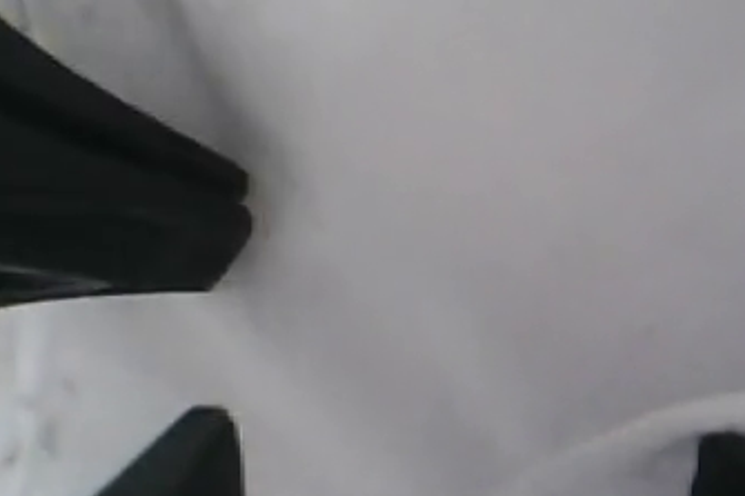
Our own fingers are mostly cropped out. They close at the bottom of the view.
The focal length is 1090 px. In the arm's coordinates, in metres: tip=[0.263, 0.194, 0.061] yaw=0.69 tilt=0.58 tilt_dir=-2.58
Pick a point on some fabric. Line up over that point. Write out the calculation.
Fabric: at (677, 72)
Going straight down, the gripper lands at: (671, 319)
Offset right in the image ≈ -0.002 m
Offset up in the image ≈ 0.038 m
Image right, in the arm's axes = (cos(yaw), sin(yaw)) = (cos(0.69), sin(0.69)) = (0.771, 0.637)
Image up, in the arm's axes = (-sin(yaw), cos(yaw)) = (-0.637, 0.771)
Move = offset right × image right + offset up × image up = -0.002 × (0.771, 0.637) + 0.038 × (-0.637, 0.771) = (-0.026, 0.028) m
Target = tip + move = (0.263, 0.194) + (-0.026, 0.028) = (0.237, 0.222) m
Length of the move = √((-0.026)² + 0.028²) = 0.038 m
Already lined up (within 0.02 m)? 0.038 ≥ 0.02, so no
